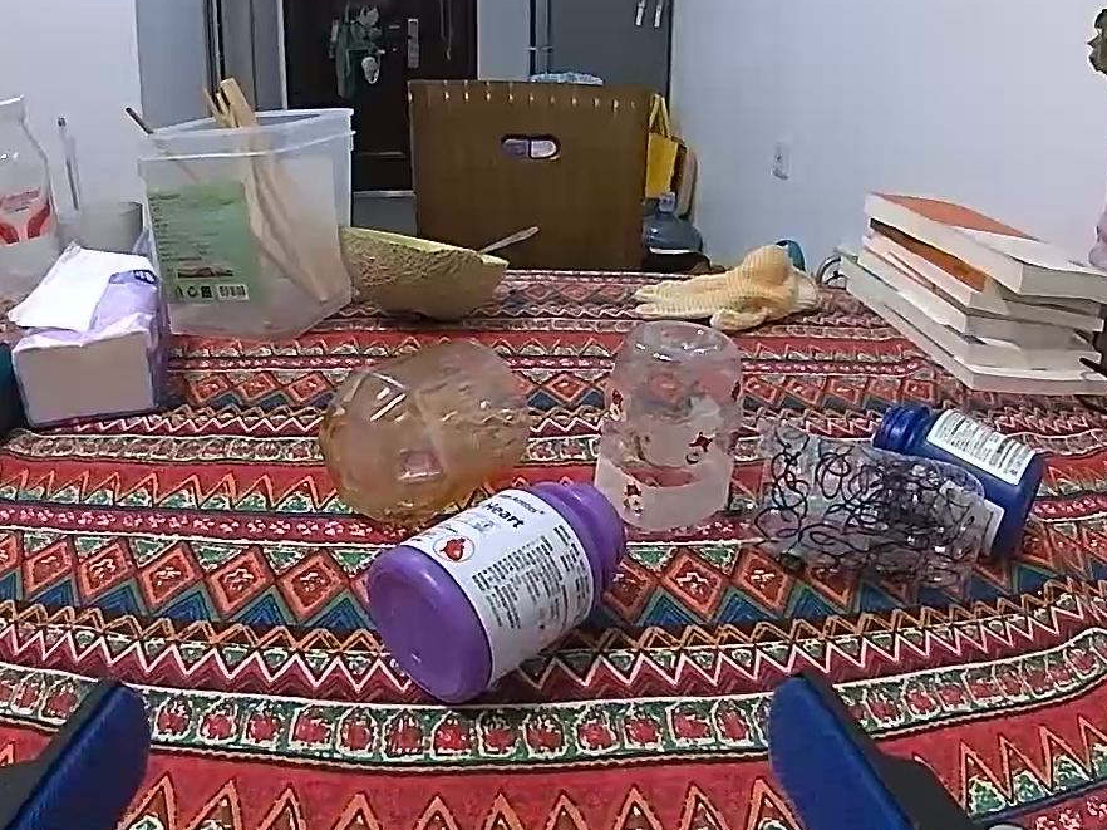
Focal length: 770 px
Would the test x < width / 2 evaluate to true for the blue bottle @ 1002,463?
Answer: No
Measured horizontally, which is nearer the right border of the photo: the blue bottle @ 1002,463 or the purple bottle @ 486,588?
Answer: The blue bottle
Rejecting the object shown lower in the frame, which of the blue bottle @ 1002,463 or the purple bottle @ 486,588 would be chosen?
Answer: The blue bottle
